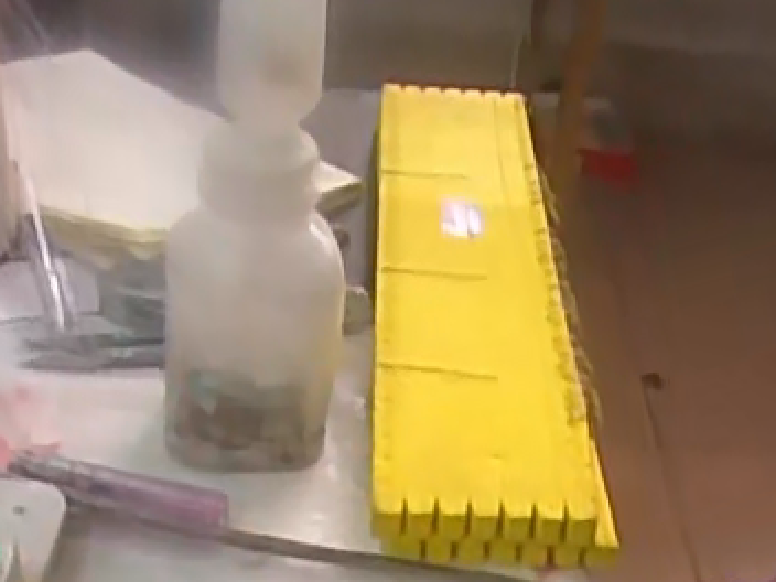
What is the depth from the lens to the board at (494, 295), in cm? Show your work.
Edge pixels: (494, 91), (494, 565)
Physical size across the view ≈ 21.2 cm
Apparent size = 565 - 91 = 474 px
Focal length ≈ 1240 px
Distance from the camera = focal length · physical size / apparent size = 1240 · 21.2 / 474 = 55.5 cm
